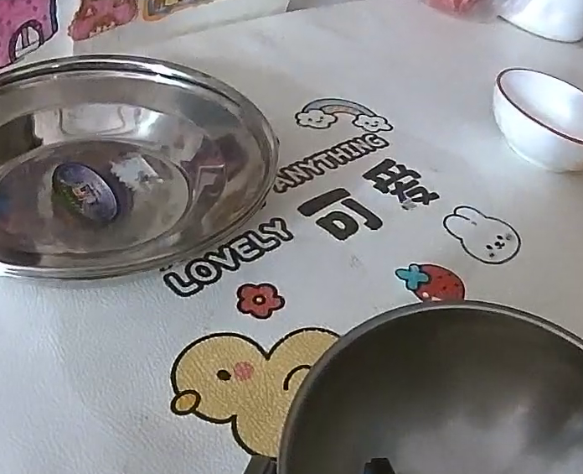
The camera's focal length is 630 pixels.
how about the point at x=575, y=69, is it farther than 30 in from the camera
no
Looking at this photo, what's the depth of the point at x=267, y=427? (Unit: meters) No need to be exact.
around 0.21 m
